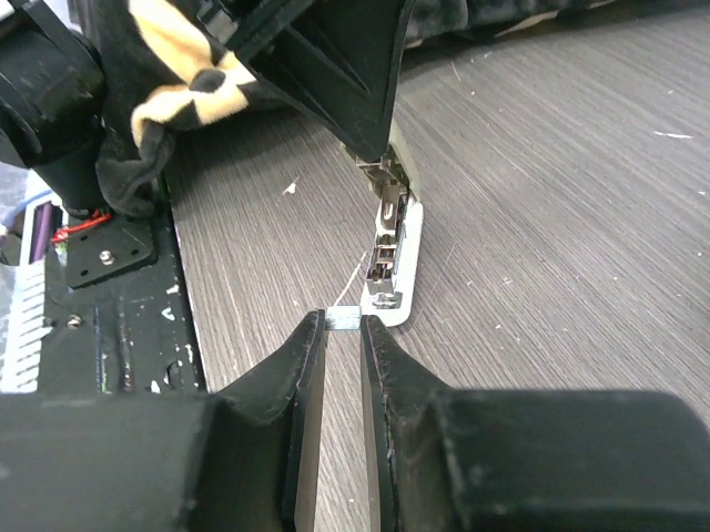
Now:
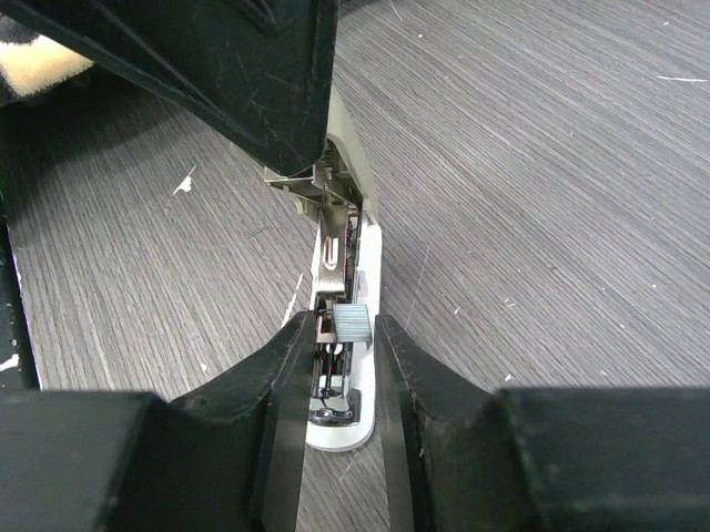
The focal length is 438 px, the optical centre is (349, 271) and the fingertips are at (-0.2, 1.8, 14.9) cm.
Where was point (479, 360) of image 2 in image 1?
[480, 314]
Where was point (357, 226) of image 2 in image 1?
[406, 202]
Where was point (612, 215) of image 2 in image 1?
[595, 229]
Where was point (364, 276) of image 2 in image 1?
[405, 248]
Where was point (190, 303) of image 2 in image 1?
[289, 263]
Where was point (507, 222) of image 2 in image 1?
[515, 228]
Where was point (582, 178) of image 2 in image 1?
[577, 202]
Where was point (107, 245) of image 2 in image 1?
[236, 224]
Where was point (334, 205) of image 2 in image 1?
[391, 185]
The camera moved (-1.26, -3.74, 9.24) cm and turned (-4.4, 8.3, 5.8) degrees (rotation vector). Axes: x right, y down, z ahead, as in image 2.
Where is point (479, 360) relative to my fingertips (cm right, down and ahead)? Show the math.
Match in image 1: (480, 314)
Lens distortion: small
Corrected for the turn = (480, 314) rotated by (4.4, -8.3, -5.8) degrees = (415, 270)
Parallax in y = 270 - 360 = -90 px
Pixels from centre = 270 - 271 = -1 px
Depth = (focal length * move down - pixels from centre * move ahead) / parallax = (438 * (-3.74) - (-1) * 9.24) / (-90) = (-1638.12 - (-9.24)) / (-90) = -1628.88 / (-90) = 18.1 cm
Right of the camera = (x - centre x) * depth / focal length = (479 - 349) * 18.1 / 438 = 5.4 cm
Down from the camera = (y - centre y) * depth / focal length = (360 - 271) * 18.1 / 438 = 3.7 cm
From the fingertips = (right, down, depth) - fingertips = (5.4, 3.7, 18.1) - (-0.2, 1.8, 14.9) = (5.6, 1.9, 3.2) cm
Between the fingers? no
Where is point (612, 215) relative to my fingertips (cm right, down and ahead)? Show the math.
Match in image 1: (595, 229)
Lens distortion: small
Corrected for the turn = (595, 229) rotated by (4.4, -8.3, -5.8) degrees = (513, 178)
Parallax in x = 513 - 612 = -99 px
Pixels from centre = 513 - 349 = 164 px
Depth = (focal length * move right - pixels from centre * move ahead) / parallax = (438 * (-1.26) - 164 * 9.24) / (-99) = (-551.88 - 1515.36) / (-99) = -2067.24 / (-99) = 20.9 cm
Right of the camera ≈ 12.8 cm
Down from the camera ≈ -2.7 cm
From the fingertips = (right, down, depth) - fingertips = (12.8, -2.7, 20.9) - (-0.2, 1.8, 14.9) = (13.0, -4.5, 6.0) cm
Between the fingers? no
